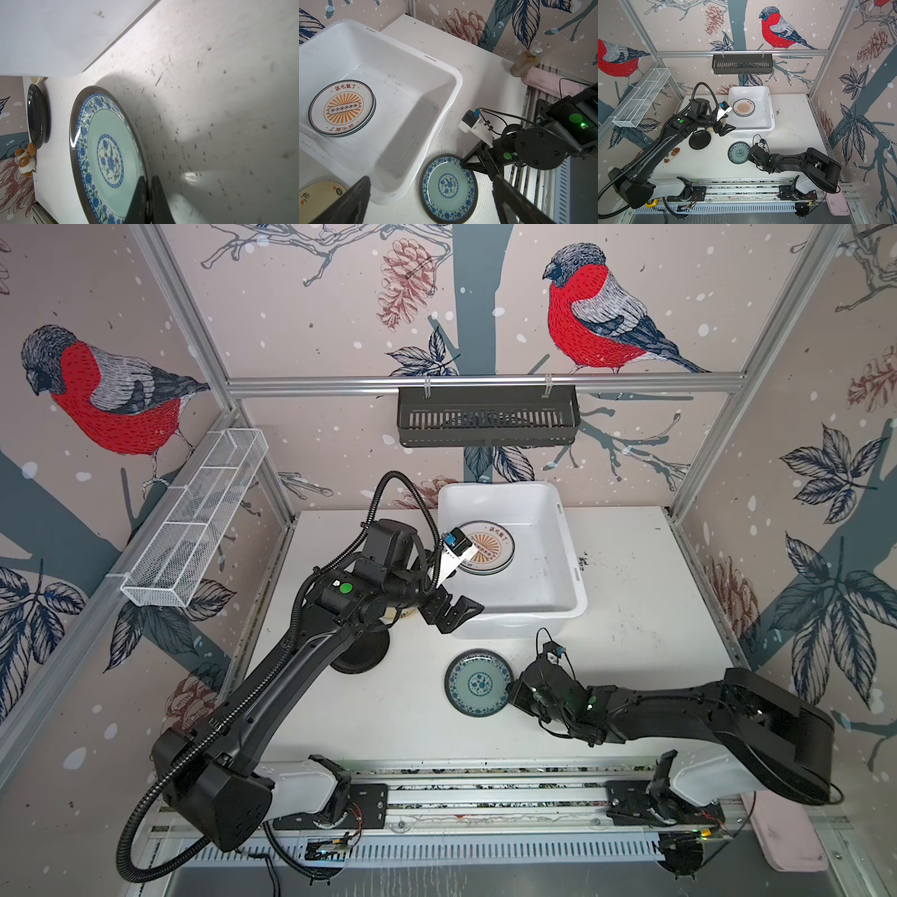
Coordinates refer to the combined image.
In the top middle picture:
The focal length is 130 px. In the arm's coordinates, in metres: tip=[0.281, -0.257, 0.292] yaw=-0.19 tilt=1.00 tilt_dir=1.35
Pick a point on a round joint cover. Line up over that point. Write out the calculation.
Round joint cover: pixel (538, 147)
Spot straight below the gripper: (424, 187)
Error right in the picture ≈ 0.165 m
Error up in the picture ≈ 0.044 m
Picture right, in the arm's axes = (cos(yaw), sin(yaw)) = (cos(-0.19), sin(-0.19)) = (0.982, -0.189)
Picture up, in the arm's axes = (-sin(yaw), cos(yaw)) = (0.189, 0.982)
Move = error right × picture right + error up × picture up = 0.165 × (0.982, -0.189) + 0.044 × (0.189, 0.982) = (0.170, 0.012) m
Target = tip + move = (0.281, -0.257) + (0.170, 0.012) = (0.451, -0.245) m
Distance to move = √(0.170² + 0.012²) = 0.170 m
Already lined up (within 0.02 m)? 0.170 ≥ 0.02, so no
